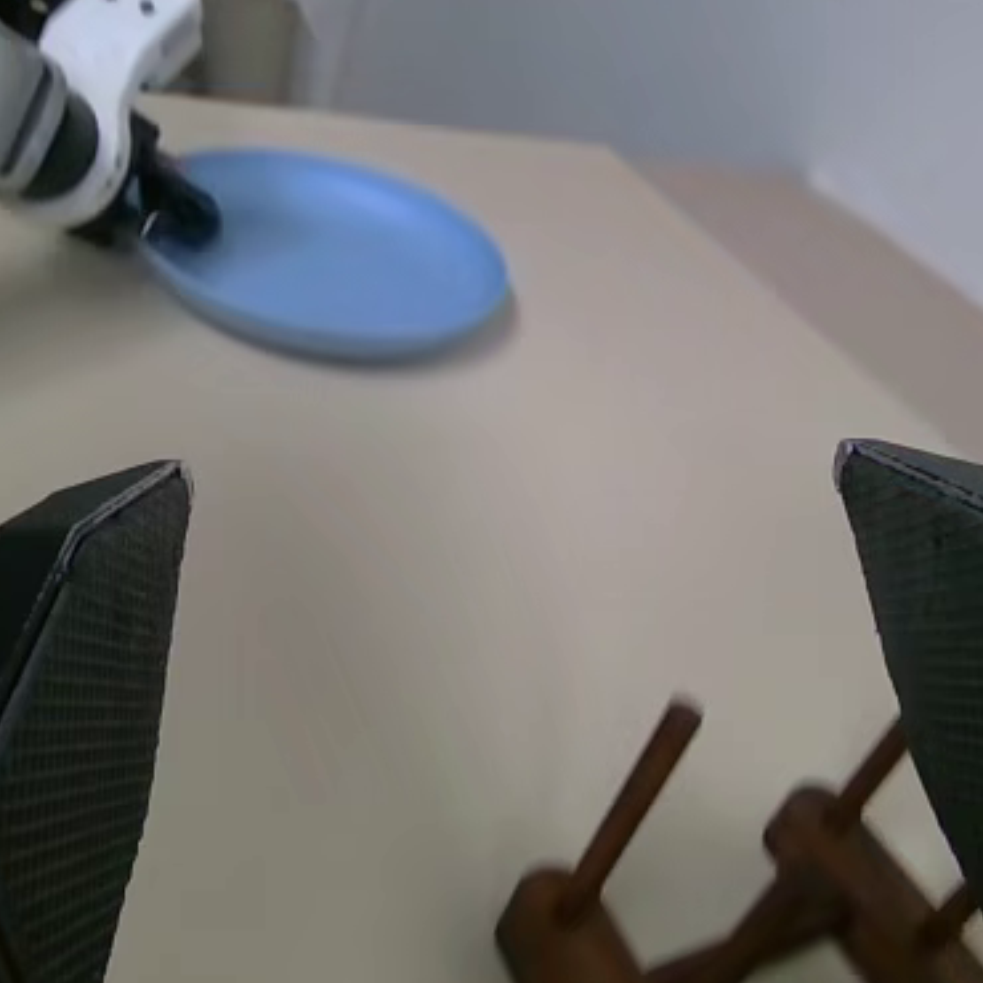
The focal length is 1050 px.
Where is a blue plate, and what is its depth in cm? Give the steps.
Location: (344, 261)
Edges: (222, 233), (500, 303)
Apparent span = sqrt((500 - 222)**2 + (303 - 233)**2) = 287 px
True span ~ 14.4 cm
Distance = focal length * true span / apparent span = 1050 * 14.4 / 287 = 52.7 cm
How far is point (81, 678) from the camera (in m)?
0.07
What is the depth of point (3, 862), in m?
0.06
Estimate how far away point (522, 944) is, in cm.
25.9
